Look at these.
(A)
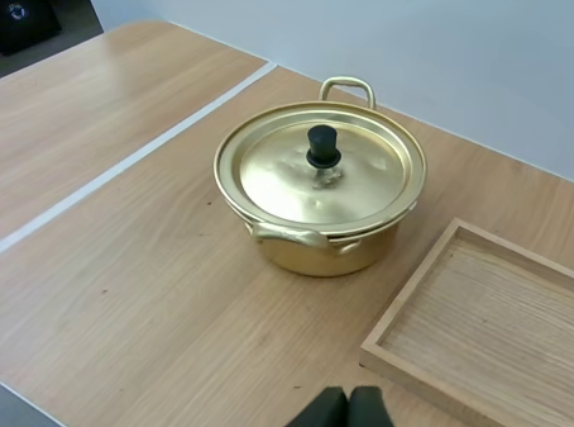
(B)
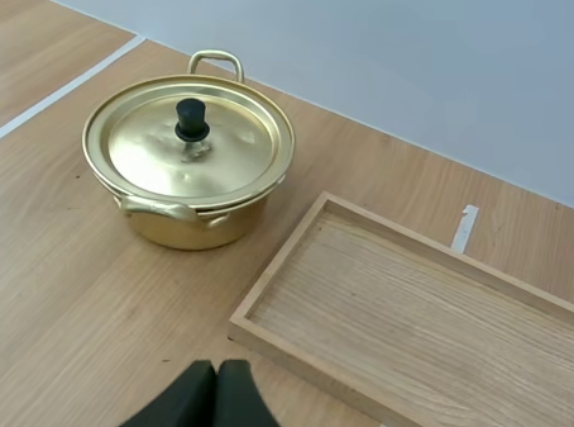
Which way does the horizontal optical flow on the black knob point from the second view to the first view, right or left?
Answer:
Right
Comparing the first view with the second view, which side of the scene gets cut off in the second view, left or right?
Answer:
Left
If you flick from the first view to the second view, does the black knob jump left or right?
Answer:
Left
